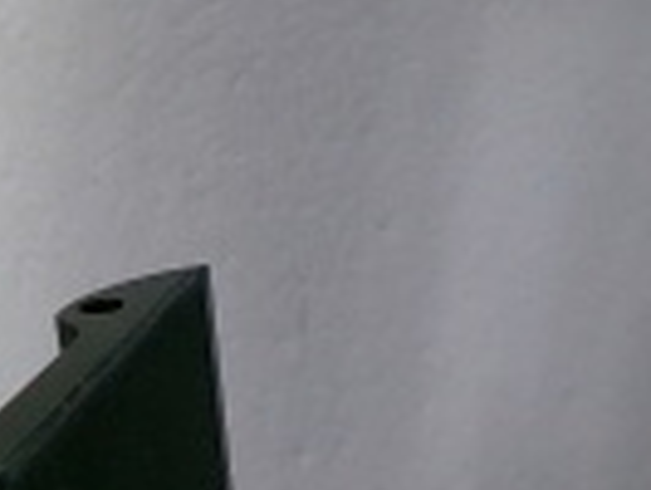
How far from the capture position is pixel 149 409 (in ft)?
0.305

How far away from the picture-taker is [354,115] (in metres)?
0.187

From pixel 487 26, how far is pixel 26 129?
0.084 m

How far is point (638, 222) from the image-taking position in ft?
0.576

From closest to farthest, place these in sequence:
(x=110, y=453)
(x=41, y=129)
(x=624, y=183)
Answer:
(x=110, y=453) → (x=624, y=183) → (x=41, y=129)

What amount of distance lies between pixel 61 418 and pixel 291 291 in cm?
11.3

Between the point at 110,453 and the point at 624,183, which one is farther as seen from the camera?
the point at 624,183

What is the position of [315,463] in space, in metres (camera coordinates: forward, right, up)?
(0.193, -0.001, -0.039)

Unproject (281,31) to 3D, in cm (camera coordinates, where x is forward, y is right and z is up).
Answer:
(18.9, -0.7, 3.6)

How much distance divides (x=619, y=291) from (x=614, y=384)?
0.016 metres

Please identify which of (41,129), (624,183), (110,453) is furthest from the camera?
(41,129)

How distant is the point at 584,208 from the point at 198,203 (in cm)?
6.8

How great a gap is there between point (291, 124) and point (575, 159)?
5.0 centimetres

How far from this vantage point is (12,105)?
20.2cm

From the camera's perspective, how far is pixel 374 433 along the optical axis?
190 millimetres

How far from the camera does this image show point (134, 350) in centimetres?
9.1

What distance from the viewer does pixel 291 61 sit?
189 millimetres

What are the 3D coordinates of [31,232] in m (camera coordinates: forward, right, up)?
(0.203, -0.051, 0.002)

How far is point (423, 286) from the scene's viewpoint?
0.609 ft

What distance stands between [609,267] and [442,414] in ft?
0.129

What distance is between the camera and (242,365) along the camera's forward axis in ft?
0.639

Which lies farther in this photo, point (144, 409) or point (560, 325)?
point (560, 325)
